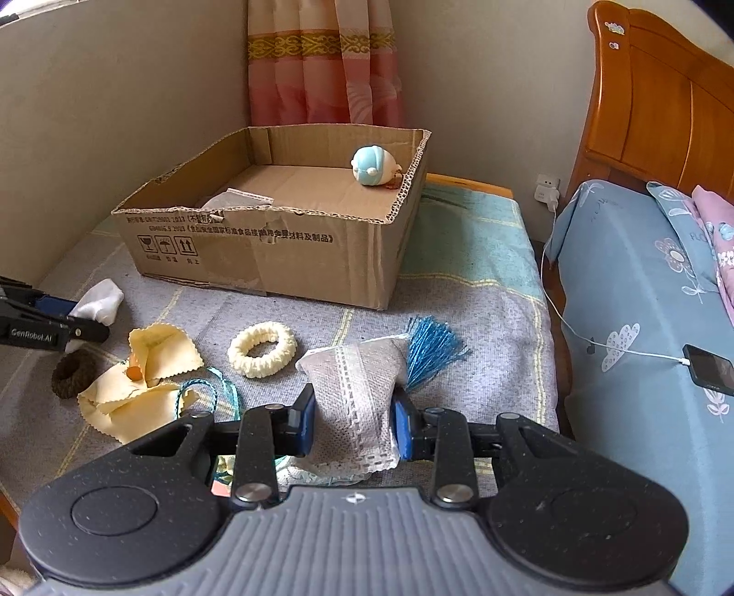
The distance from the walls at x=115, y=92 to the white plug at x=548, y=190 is 49.8 inches.
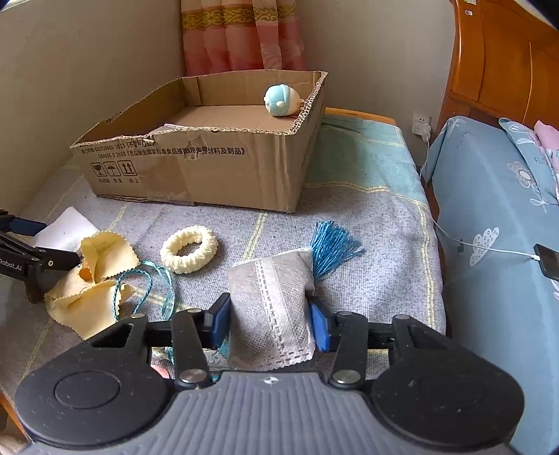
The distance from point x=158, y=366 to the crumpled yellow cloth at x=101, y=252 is 4.8 inches.
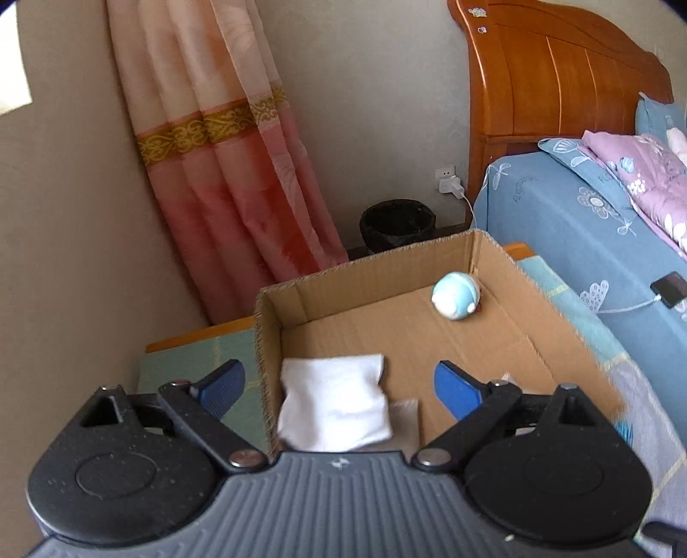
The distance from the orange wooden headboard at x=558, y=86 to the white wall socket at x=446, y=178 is 23.9 inches.
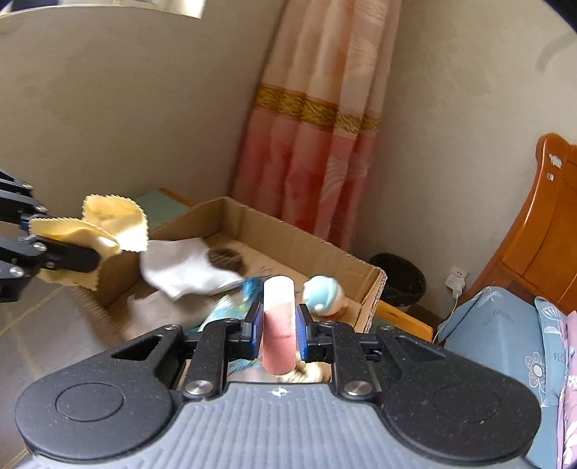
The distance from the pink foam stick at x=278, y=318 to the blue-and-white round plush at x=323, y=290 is 6.8 inches.
